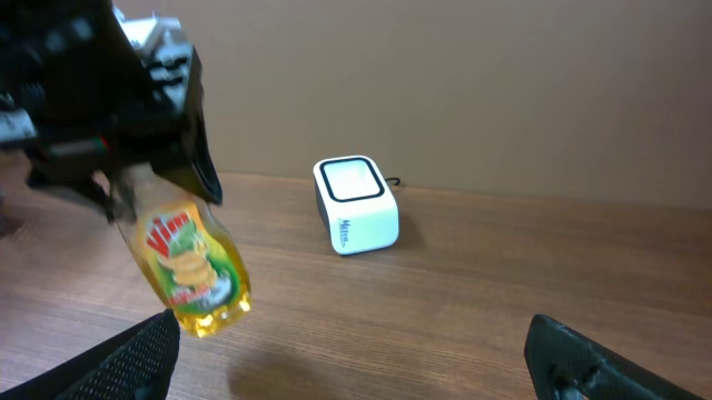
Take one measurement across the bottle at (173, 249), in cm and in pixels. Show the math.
Actual size: about 5.4 cm
Endpoints: (142, 269), (217, 222)
Apparent size = sqrt((217 - 142)^2 + (269 - 222)^2) = 89 px
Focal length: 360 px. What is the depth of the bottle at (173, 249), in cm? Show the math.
Depth = focal length * actual size / apparent size = 360 * 5.4 / 89 = 21.8 cm
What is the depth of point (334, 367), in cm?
30.5
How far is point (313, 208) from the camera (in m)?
0.573
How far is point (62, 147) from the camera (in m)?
0.163
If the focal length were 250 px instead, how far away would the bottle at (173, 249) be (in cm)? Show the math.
Depth = focal length * actual size / apparent size = 250 * 5.4 / 89 = 15.2 cm
